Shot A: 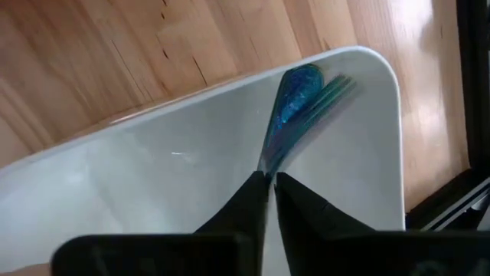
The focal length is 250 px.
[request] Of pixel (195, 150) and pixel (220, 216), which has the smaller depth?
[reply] pixel (220, 216)
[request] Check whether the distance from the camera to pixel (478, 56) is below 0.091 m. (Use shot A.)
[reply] no
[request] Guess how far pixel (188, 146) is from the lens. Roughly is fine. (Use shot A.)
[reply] 0.15 m
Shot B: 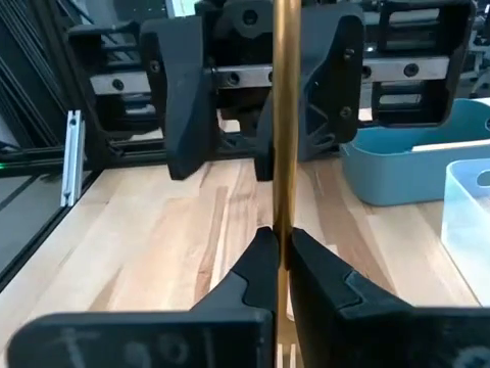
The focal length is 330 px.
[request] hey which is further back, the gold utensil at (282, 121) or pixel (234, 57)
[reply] pixel (234, 57)
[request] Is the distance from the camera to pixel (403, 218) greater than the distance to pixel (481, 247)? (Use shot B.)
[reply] yes
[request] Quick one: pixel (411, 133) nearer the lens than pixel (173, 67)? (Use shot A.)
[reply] no
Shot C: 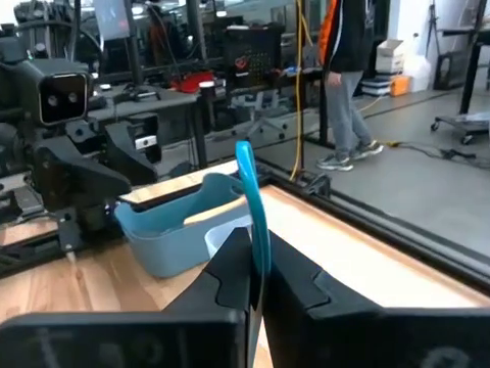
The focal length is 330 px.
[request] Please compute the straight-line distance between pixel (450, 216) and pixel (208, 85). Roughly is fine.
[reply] 1.79 m
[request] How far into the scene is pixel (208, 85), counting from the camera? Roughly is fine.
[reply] 2.30 m
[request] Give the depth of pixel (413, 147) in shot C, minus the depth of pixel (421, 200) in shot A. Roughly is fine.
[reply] 2.95 m
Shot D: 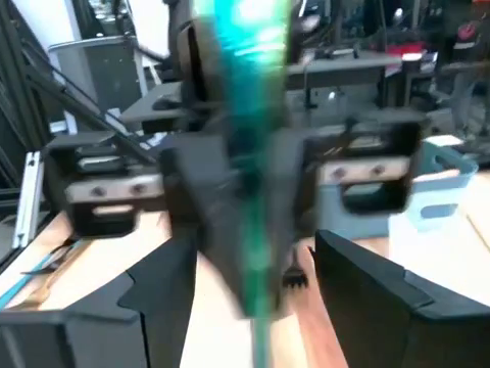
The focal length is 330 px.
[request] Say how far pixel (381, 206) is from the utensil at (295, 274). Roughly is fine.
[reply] 0.20 m
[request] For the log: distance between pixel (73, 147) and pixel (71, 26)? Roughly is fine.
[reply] 3.53 m
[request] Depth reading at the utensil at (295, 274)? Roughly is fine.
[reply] 0.36 m
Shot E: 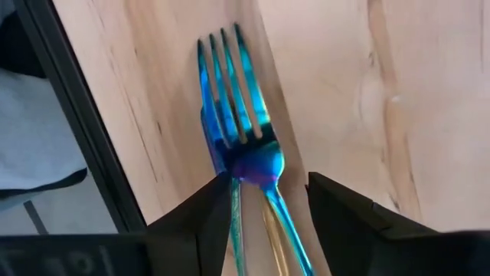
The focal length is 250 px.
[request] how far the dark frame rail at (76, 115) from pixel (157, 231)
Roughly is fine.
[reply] 0.11 m
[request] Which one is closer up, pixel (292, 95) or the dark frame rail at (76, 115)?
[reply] pixel (292, 95)
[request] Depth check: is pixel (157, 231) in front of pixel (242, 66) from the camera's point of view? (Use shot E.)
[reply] yes
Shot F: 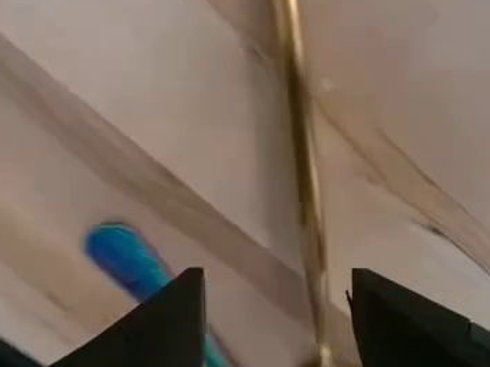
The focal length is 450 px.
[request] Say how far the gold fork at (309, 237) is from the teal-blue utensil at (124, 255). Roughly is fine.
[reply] 0.05 m
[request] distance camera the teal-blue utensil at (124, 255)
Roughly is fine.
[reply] 0.13 m
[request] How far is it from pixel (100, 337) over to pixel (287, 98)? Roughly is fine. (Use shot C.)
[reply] 3.86 m
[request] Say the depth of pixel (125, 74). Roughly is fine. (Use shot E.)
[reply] 0.12 m
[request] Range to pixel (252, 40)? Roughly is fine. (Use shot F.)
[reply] 0.10 m
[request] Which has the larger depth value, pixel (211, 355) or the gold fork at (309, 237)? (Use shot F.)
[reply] pixel (211, 355)
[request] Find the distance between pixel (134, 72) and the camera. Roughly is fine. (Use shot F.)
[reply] 0.11 m
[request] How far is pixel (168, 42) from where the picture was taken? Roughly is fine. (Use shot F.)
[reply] 0.10 m
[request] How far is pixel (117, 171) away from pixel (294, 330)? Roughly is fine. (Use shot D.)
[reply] 0.22 m
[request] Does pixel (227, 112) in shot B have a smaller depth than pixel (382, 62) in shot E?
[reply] no
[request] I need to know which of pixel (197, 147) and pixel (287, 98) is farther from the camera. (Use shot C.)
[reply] pixel (287, 98)
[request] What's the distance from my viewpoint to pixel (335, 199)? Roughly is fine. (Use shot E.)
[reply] 0.08 m
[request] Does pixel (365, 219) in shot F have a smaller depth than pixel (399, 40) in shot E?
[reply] no
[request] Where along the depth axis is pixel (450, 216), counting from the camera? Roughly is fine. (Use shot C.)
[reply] 2.14 m
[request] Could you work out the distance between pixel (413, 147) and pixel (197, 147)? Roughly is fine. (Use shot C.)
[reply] 2.02 m
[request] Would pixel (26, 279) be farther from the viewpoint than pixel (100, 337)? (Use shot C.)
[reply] yes
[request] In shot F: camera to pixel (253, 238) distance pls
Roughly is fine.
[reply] 0.12 m
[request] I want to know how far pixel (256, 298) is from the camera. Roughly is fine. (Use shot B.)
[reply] 0.06 m
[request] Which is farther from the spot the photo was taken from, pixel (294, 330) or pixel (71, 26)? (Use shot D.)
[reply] pixel (71, 26)
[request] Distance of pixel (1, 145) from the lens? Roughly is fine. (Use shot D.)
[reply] 2.29 m
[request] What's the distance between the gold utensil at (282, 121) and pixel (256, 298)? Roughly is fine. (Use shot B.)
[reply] 0.04 m
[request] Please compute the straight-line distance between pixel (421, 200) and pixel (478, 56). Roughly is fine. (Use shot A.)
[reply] 0.14 m
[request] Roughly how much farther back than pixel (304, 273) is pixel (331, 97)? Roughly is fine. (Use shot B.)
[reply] 0.06 m
